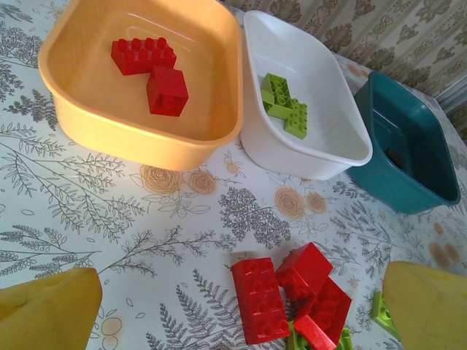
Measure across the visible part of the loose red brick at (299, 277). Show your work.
Physical span ≈ 5.0 cm
Edge pixels: (285, 292), (323, 254)
Apparent span = √((323 - 285)² + (292 - 254)²) = 54 px
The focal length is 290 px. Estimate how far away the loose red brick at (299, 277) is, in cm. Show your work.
Depth = focal length · physical span / apparent span = 290 · 5.0 / 54 = 26.9 cm
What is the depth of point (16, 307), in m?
0.071
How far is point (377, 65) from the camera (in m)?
0.690
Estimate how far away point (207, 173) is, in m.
0.296
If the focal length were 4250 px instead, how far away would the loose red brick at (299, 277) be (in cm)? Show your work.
Depth = focal length · physical span / apparent span = 4250 · 5.0 / 54 = 393.5 cm
